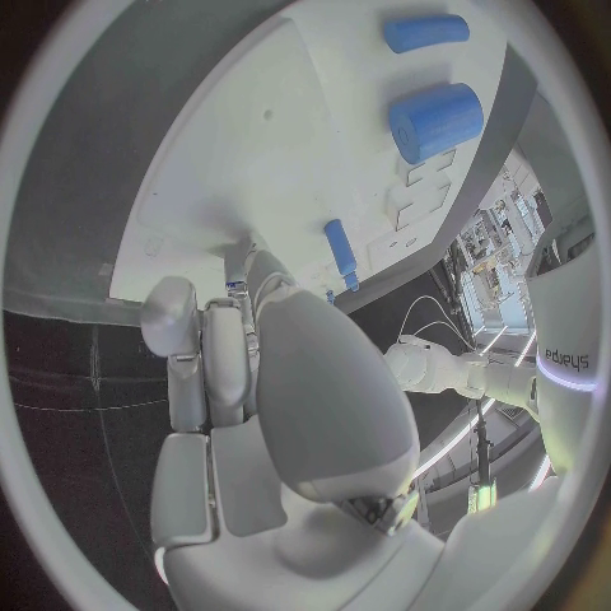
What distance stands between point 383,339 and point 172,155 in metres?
0.823

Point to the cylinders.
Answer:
(437,119)

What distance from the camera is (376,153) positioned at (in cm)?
10.5

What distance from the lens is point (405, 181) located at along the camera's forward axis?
0.125 metres

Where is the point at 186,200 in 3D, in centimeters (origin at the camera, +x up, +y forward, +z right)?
(5.6, 9.2, -7.6)

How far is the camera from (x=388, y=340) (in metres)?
0.718

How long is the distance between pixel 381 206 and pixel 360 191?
0.133 feet

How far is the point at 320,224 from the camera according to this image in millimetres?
166

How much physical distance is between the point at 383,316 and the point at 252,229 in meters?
0.736

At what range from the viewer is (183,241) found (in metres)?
0.121

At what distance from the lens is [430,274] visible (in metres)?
0.666

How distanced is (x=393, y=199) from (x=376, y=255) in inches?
5.07

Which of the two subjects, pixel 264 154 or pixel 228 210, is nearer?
pixel 264 154

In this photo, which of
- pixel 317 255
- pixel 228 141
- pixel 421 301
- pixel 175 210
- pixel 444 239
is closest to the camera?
pixel 228 141

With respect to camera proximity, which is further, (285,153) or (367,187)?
(367,187)

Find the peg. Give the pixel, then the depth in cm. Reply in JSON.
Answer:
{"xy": [340, 252], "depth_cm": 13.9}

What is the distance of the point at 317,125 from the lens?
0.079 meters

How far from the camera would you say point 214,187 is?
0.094 m

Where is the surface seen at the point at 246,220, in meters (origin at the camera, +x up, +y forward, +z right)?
(0.056, 0.131, -0.044)
